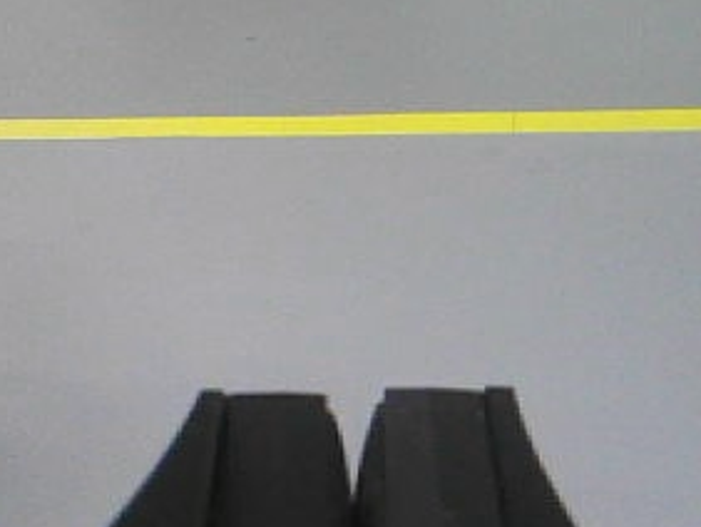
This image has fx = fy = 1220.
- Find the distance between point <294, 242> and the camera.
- 159 centimetres
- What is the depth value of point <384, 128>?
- 177 centimetres
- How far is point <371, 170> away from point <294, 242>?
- 18 centimetres
